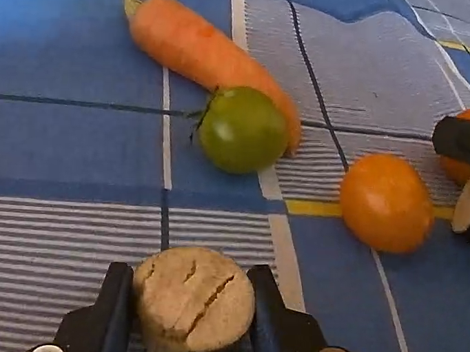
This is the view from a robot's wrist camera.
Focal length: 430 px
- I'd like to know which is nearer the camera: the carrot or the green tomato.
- The green tomato.
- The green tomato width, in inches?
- 1.3 inches.
